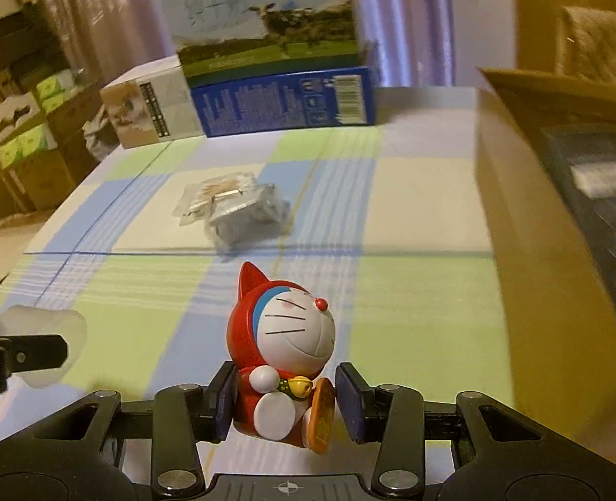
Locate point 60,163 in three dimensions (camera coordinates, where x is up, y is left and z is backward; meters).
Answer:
(0.309, 0.818, -1.052)

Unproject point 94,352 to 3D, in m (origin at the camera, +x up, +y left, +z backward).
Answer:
(-0.089, 0.192, -0.294)

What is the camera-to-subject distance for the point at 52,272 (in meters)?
0.40

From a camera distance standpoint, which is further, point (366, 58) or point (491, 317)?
point (366, 58)

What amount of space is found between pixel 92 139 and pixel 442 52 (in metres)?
1.30

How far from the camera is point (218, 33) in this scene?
47.7 cm

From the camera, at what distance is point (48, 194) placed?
113.6cm

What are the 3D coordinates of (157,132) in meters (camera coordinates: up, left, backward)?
(0.215, 0.265, -0.619)

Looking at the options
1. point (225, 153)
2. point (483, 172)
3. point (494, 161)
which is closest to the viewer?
point (494, 161)

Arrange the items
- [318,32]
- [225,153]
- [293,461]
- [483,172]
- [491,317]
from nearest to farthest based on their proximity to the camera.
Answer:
[293,461] → [491,317] → [483,172] → [318,32] → [225,153]

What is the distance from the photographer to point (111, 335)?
1.007 ft

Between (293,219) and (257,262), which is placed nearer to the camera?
(257,262)

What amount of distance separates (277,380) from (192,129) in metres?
0.59

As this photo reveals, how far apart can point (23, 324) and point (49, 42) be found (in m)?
2.09

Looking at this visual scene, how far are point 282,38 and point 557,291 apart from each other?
47.5 centimetres

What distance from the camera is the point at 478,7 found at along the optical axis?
2.467 feet

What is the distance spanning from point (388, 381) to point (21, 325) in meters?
0.24

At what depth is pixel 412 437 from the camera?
0.228 feet

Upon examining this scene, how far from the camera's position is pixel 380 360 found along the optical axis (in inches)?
9.85

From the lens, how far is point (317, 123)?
547 mm

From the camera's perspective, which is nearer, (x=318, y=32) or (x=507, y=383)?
(x=507, y=383)

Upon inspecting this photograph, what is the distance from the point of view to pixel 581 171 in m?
0.14

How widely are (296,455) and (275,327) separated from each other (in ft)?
0.42
